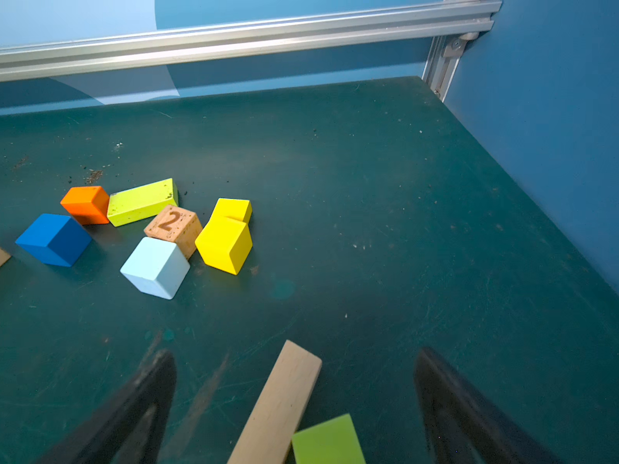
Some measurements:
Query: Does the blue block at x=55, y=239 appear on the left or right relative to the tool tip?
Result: Hmm, left.
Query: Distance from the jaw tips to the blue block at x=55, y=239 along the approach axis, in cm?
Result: I'd say 11.6 cm.
